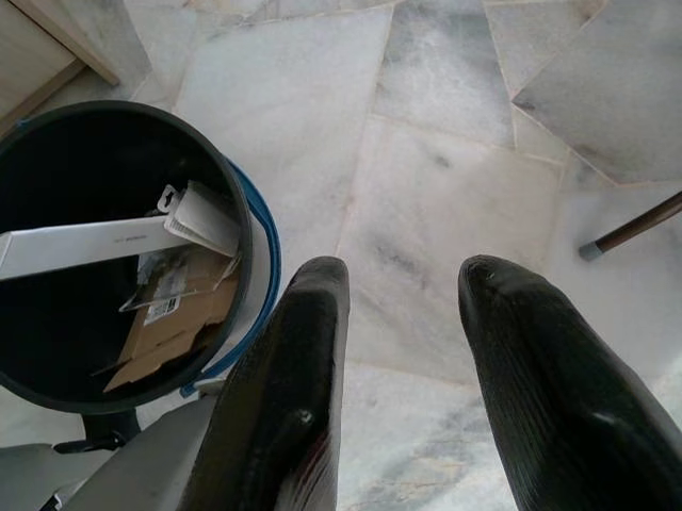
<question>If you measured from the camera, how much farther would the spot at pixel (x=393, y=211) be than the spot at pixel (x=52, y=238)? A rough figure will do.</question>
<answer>~26 centimetres</answer>
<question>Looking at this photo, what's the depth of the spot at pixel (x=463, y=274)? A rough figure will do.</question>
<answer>~10 centimetres</answer>
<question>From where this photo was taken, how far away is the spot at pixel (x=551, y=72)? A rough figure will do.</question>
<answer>~68 centimetres</answer>
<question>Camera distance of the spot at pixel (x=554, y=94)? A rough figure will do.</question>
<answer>~68 centimetres</answer>
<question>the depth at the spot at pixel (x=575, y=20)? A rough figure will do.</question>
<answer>~69 centimetres</answer>
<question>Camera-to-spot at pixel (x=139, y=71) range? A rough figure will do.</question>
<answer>~71 centimetres</answer>
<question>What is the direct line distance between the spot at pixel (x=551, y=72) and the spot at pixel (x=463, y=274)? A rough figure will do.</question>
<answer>~72 centimetres</answer>
